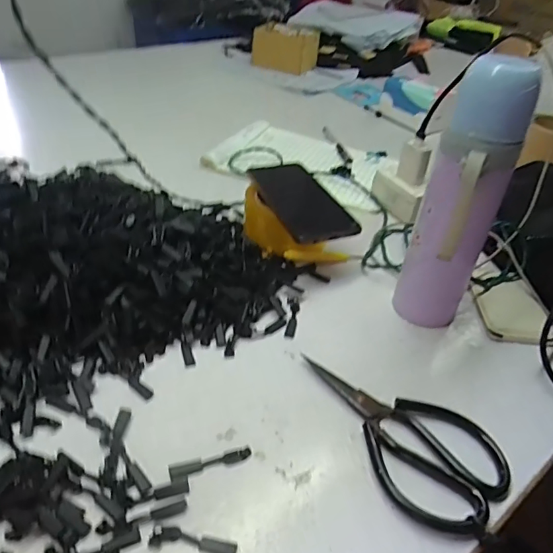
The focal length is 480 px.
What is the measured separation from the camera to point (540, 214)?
55.6 cm

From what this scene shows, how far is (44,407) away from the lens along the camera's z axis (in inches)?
14.85

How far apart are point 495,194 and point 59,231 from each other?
1.233ft

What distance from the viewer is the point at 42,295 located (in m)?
0.40

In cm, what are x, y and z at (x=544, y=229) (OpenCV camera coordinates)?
(29.7, -5.2, 53.5)

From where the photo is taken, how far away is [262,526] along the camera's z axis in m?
0.32

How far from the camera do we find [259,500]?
0.34 metres

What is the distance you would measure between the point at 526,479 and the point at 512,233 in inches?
11.21

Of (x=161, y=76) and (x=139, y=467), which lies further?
(x=161, y=76)

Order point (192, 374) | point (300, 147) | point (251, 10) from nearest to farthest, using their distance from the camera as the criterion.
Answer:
point (192, 374) → point (300, 147) → point (251, 10)

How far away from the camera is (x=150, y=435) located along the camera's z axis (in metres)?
0.37

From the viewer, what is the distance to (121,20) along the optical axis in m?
2.43

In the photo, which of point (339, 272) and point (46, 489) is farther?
point (339, 272)

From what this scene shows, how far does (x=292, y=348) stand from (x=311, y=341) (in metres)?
0.02

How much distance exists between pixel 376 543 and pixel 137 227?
0.32 metres

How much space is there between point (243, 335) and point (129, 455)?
0.15 m

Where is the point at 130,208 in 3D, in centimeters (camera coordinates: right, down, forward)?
(-13.4, -6.2, 44.6)

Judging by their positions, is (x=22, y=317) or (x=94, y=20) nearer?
(x=22, y=317)

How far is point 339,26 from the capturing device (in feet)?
4.08

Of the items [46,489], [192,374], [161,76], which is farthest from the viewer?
[161,76]

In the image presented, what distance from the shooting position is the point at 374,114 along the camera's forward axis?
0.95m

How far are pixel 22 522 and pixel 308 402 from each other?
0.21 meters

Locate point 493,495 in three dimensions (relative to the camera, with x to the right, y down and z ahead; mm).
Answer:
(157, 159, 350)
